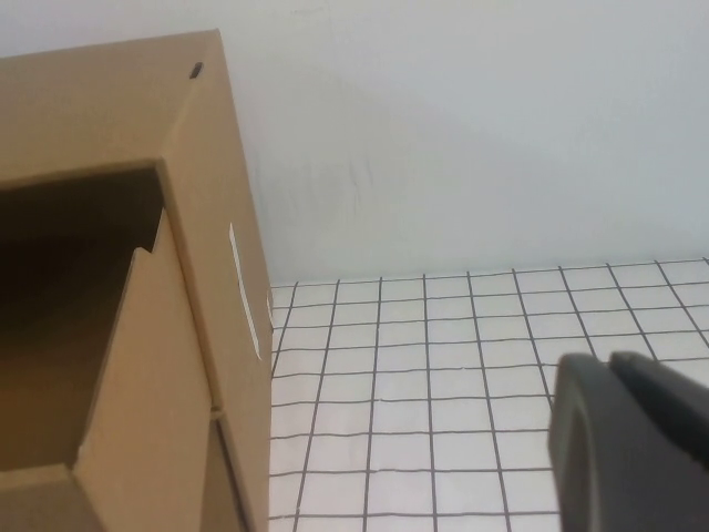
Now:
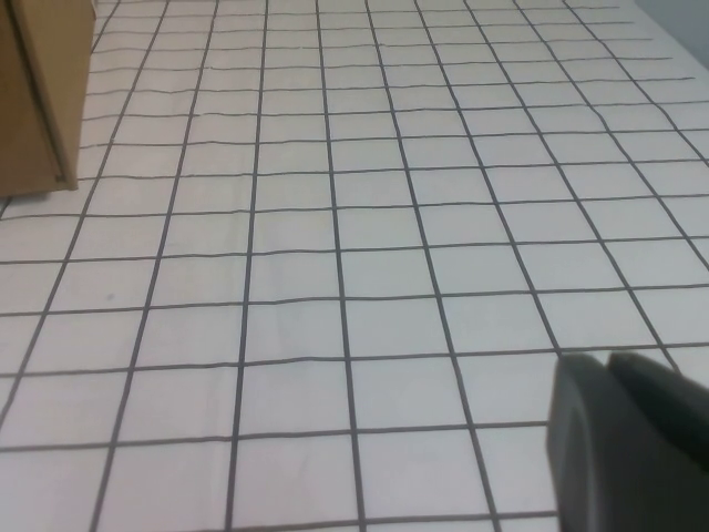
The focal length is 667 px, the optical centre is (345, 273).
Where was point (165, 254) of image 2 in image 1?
out of view
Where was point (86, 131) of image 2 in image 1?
[274, 493]
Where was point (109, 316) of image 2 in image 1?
out of view
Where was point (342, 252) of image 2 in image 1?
out of view
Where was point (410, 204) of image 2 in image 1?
out of view
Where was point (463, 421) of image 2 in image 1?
out of view
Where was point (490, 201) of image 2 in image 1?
out of view
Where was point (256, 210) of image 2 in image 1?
out of view
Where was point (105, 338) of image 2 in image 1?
out of view
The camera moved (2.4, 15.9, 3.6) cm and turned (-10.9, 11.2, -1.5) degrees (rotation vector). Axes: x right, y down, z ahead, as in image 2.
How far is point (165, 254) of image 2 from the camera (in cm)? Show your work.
Match in image 1: out of view, so can't triangulate
Depth by eye ≈ 35.3 cm
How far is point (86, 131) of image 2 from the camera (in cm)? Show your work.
Match in image 1: (274, 493)
Lens distortion: small
Without the rotation = (274, 493) rotated by (10.9, -11.2, 1.5) degrees = (139, 361)
Parallax in y = 361 - 131 = 230 px
Pixels from centre = 361 - 273 = 88 px
Depth = (focal length × move down - pixels from centre × move ahead) / parallax = (667 × 15.9 - 88 × 3.6) / 230 = (10605.3 - 316.8) / 230 = 10288.5 / 230 = 44.7 cm
